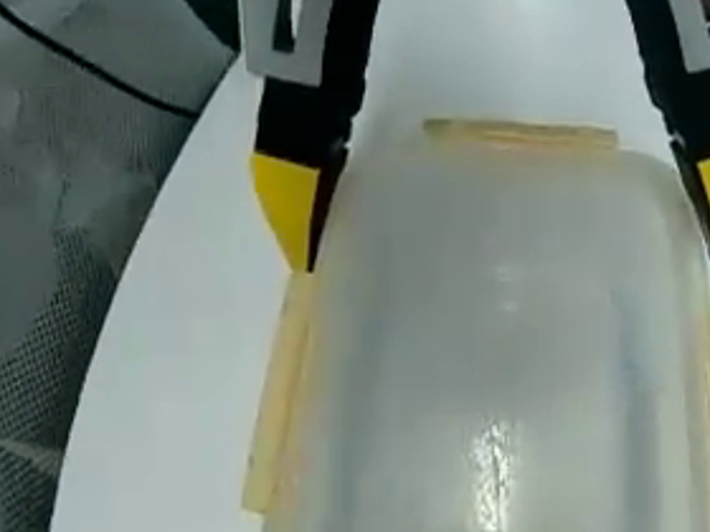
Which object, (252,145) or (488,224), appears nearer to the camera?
(488,224)

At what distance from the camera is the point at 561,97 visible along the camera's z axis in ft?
0.886

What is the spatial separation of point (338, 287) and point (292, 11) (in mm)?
87

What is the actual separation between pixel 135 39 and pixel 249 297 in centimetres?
20.1

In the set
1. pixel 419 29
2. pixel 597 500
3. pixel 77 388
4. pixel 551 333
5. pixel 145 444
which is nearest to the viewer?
pixel 597 500

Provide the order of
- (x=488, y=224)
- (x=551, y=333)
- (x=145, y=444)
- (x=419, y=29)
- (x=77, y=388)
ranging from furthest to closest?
(x=419, y=29)
(x=77, y=388)
(x=145, y=444)
(x=488, y=224)
(x=551, y=333)

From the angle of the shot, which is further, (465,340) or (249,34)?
(465,340)

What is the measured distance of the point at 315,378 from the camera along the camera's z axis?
0.161m

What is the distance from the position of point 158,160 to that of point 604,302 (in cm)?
27.2

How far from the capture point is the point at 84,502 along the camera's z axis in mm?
194

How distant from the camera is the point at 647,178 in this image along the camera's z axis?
16.9 cm

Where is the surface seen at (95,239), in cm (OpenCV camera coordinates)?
(-15.2, -1.8, 28.4)

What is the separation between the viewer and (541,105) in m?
0.268

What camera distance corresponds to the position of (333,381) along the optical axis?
16.1cm

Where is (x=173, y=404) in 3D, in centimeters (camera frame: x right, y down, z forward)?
(-7.8, 5.5, 21.1)

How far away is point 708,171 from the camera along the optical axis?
4.35 inches

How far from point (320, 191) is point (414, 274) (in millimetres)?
45

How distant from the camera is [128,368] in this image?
0.225 m

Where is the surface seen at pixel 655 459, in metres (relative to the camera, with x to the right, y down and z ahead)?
(0.085, 0.056, 0.129)

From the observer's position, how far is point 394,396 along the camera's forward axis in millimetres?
159

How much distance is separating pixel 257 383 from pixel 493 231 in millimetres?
109

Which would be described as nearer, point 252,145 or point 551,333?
point 551,333

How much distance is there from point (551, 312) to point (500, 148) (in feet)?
0.204
